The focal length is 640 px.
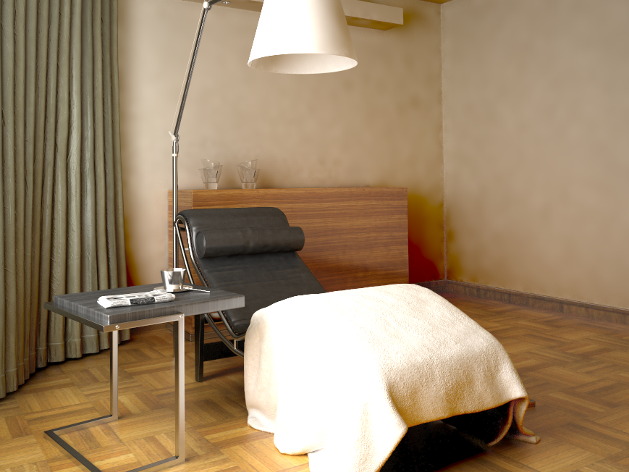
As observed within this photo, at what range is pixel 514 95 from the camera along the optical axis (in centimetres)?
478

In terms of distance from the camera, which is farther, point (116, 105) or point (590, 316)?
point (590, 316)

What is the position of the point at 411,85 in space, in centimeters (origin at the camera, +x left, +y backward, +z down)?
(-81, -524, -125)

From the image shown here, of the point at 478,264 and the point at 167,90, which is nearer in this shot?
the point at 167,90

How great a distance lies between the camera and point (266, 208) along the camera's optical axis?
352 centimetres

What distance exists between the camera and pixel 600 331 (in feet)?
13.1

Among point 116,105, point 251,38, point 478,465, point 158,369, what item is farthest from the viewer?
point 251,38

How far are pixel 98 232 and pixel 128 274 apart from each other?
56 cm

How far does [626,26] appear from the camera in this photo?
3.98 m

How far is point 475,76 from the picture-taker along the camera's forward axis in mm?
5090

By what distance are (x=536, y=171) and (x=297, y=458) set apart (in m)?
3.19

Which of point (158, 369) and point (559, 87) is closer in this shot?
point (158, 369)

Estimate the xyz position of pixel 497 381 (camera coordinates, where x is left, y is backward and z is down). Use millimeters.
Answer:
(-611, -2199, 480)

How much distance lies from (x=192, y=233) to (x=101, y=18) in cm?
145

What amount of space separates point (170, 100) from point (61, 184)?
43.3 inches

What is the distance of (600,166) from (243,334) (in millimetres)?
2811

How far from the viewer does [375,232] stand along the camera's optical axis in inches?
180

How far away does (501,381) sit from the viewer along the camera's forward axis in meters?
2.20

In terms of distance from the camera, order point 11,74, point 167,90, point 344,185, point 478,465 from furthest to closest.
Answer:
point 344,185 > point 167,90 > point 11,74 > point 478,465

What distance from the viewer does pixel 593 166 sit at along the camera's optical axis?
4272mm

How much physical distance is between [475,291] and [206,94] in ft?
8.75

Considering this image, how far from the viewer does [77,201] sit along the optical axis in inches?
134

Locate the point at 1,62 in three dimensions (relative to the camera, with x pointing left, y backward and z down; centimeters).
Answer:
(140, -280, -77)
